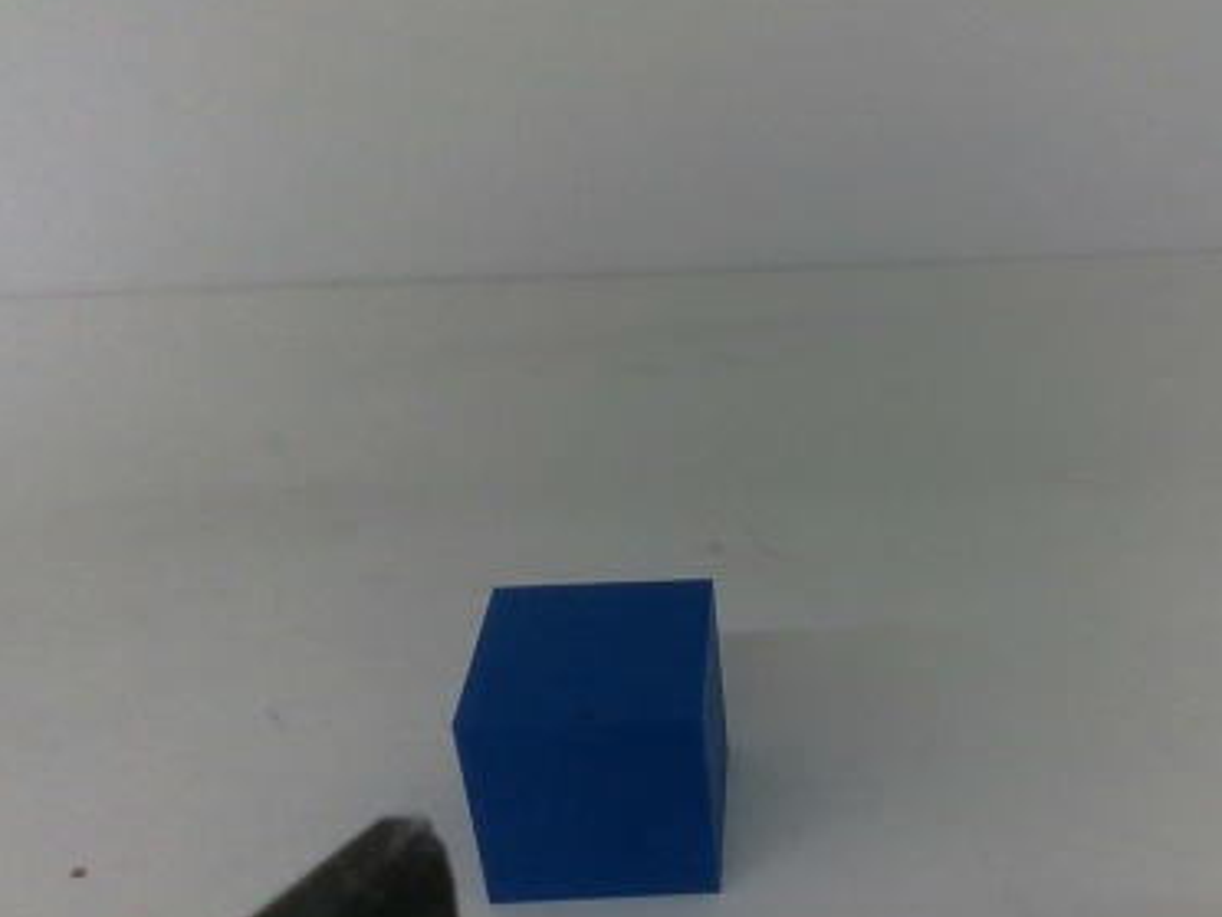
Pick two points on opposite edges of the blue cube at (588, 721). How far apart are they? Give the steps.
Real span: about 6.7 cm
Opposite edges: (582, 587), (597, 895)
Span in the image = sqrt((597 - 582)^2 + (895 - 587)^2) = 308 px
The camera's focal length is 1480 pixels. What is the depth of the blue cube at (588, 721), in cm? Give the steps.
Depth = focal length * real span / span in the image = 1480 * 6.7 / 308 = 32.2 cm
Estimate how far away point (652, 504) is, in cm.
46.7
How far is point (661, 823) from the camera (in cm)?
31.1
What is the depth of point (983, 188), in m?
0.619
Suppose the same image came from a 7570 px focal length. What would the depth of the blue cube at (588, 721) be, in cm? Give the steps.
Depth = focal length * real span / span in the image = 7570 * 6.7 / 308 = 164.7 cm
